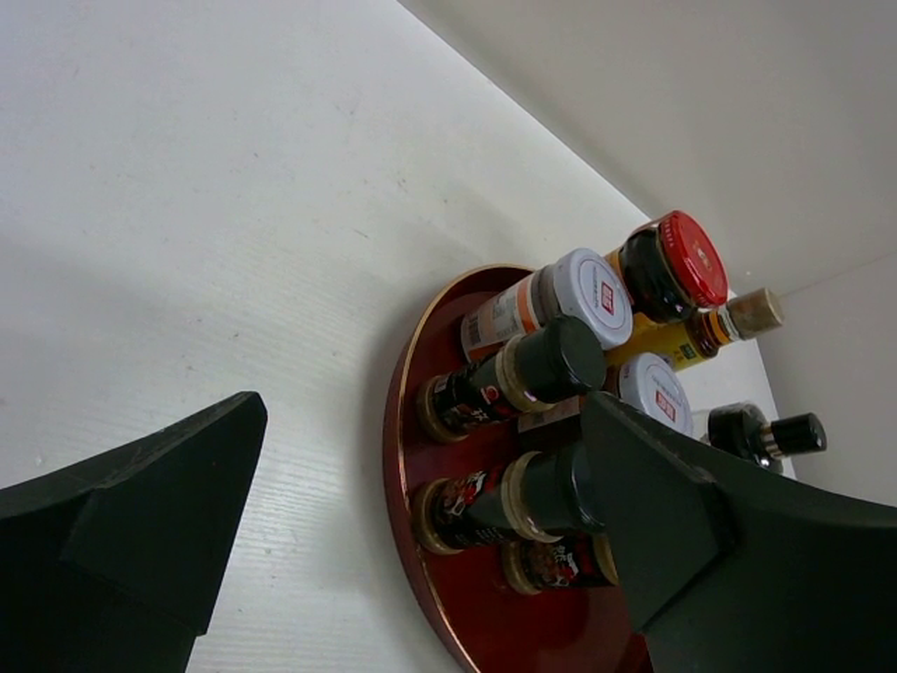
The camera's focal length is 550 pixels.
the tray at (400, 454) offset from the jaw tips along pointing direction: 4.9 centimetres
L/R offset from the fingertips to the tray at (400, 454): 1.4 centimetres to the left
